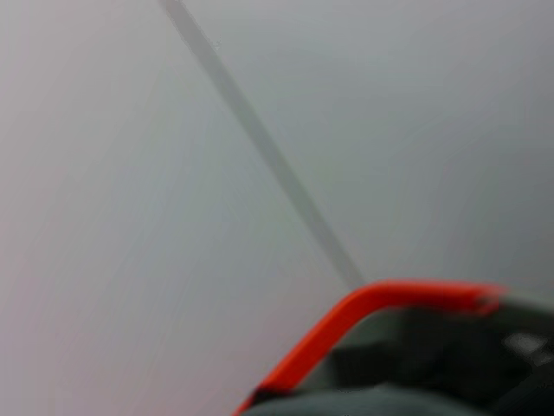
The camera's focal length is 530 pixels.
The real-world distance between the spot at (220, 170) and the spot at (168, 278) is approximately 94 mm.
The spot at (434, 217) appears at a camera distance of 490 mm.
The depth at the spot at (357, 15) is 441 mm.
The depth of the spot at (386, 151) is 461 mm.
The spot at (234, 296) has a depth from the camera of 429 mm.
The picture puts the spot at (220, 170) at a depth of 417 mm.
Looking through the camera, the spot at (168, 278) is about 409 mm away.
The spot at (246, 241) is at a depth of 429 mm.
